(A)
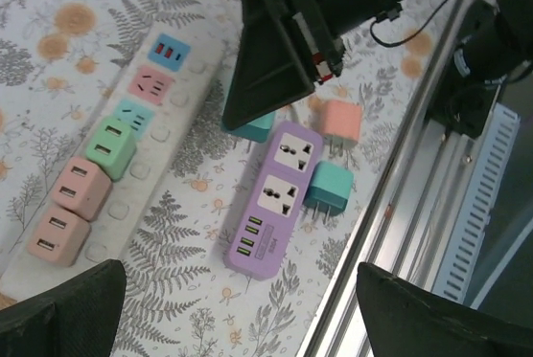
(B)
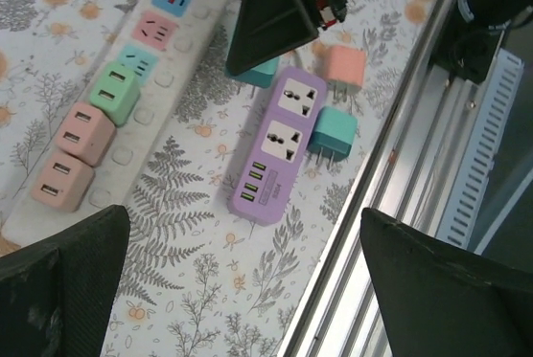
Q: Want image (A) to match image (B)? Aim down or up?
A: down
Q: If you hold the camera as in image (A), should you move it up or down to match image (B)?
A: down
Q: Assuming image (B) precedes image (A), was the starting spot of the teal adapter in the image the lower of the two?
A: no
